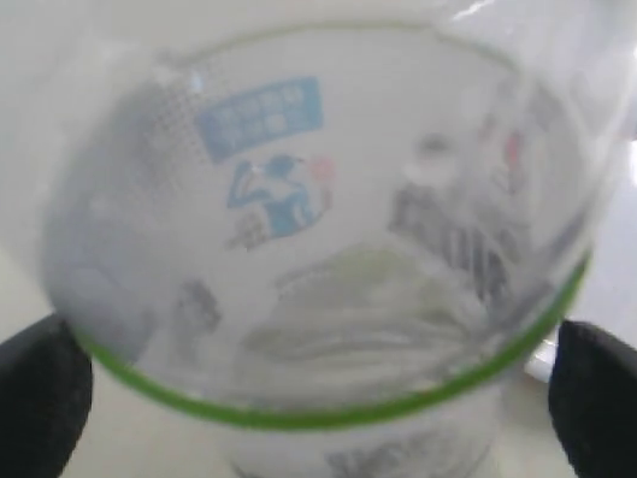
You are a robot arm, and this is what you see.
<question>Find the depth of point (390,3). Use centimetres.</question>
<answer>35.7 cm</answer>
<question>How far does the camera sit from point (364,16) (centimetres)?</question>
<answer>34.8 cm</answer>
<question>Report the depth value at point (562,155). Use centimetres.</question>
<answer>26.1 cm</answer>
